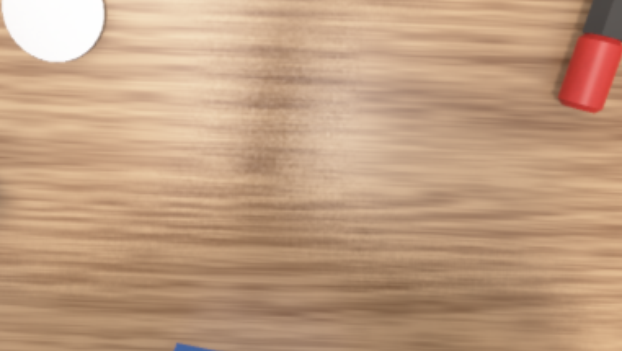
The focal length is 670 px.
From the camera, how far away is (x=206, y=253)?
5.16 inches

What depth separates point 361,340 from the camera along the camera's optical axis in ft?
0.447

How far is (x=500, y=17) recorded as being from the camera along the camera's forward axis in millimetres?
122

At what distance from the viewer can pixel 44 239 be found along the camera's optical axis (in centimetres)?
12.9

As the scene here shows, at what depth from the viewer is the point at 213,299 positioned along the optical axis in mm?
133

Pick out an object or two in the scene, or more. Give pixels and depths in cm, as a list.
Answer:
- coin (54,10): 11.7 cm

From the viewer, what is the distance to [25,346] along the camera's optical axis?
135 millimetres

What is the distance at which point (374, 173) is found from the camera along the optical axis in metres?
0.128

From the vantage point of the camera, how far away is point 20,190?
0.416 feet

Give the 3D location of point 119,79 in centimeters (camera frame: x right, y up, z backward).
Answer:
(-3.6, 1.8, -12.3)

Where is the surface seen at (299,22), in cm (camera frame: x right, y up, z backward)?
(-0.2, 2.8, -12.1)

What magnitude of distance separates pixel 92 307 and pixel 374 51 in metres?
0.075
